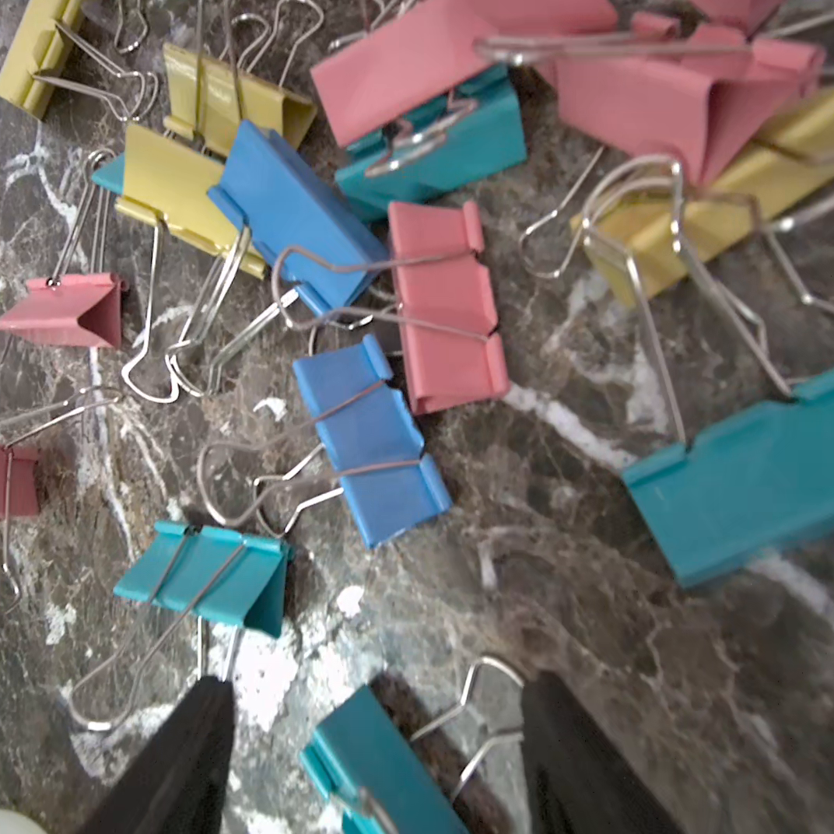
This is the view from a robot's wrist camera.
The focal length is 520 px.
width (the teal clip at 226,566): 1 in
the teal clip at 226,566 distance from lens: 6 in
